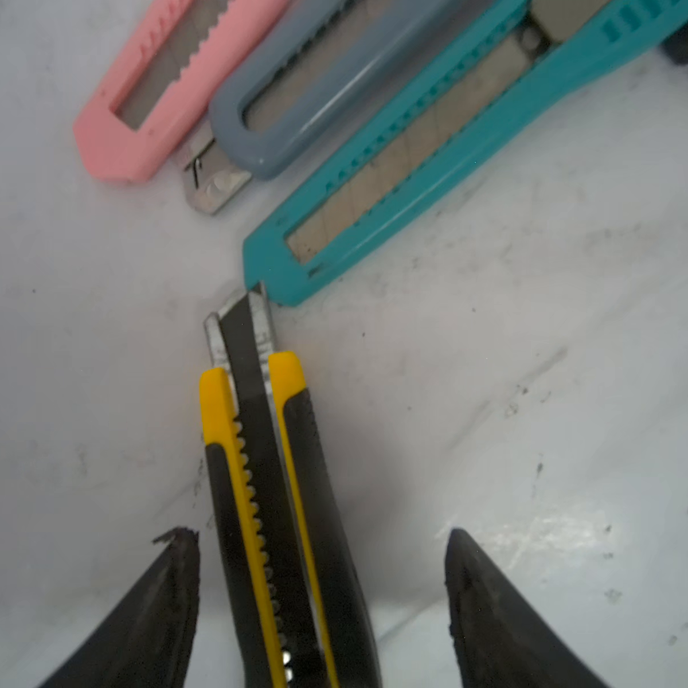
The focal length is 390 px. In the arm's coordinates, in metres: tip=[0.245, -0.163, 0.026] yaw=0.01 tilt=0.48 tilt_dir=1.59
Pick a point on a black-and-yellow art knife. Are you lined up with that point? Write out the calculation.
Black-and-yellow art knife: pixel (273, 505)
Going straight down, the gripper lands at: (324, 550)
Gap right in the image ≈ -0.014 m
Gap up in the image ≈ 0.009 m
Image right, in the arm's axes = (cos(yaw), sin(yaw)) = (cos(0.01), sin(0.01)) = (1.000, 0.010)
Image up, in the arm's axes = (-sin(yaw), cos(yaw)) = (-0.010, 1.000)
Move = gap right * image right + gap up * image up = -0.014 * (1.000, 0.010) + 0.009 * (-0.010, 1.000) = (-0.014, 0.009) m
New position = tip + move = (0.245, -0.163) + (-0.014, 0.009) = (0.231, -0.154) m
Length of the move = sqrt((-0.014)^2 + 0.009^2) = 0.017 m
Lined up (within 0.02 m)? 0.017 < 0.02, so yes
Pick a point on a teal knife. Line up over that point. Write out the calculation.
Teal knife: pixel (435, 155)
Going straight down, the gripper lands at: (324, 550)
Gap right in the image ≈ 0.030 m
Gap up in the image ≈ 0.095 m
Image right, in the arm's axes = (cos(yaw), sin(yaw)) = (cos(0.01), sin(0.01)) = (1.000, 0.010)
Image up, in the arm's axes = (-sin(yaw), cos(yaw)) = (-0.010, 1.000)
Move = gap right * image right + gap up * image up = 0.030 * (1.000, 0.010) + 0.095 * (-0.010, 1.000) = (0.029, 0.095) m
New position = tip + move = (0.245, -0.163) + (0.029, 0.095) = (0.274, -0.068) m
Length of the move = sqrt(0.029^2 + 0.095^2) = 0.099 m
Lined up before the move (within 0.02 m)? 0.099 >= 0.02, so no
